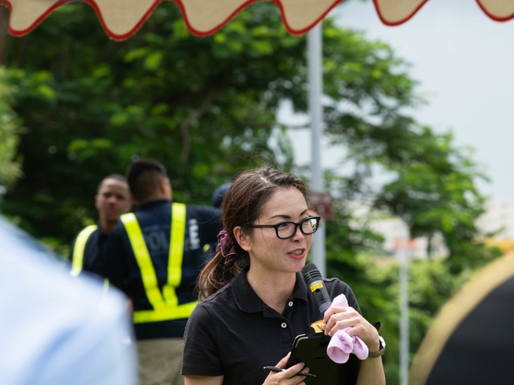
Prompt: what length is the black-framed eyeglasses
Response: 0.15 metres

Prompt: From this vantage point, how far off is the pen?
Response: 2.89 metres

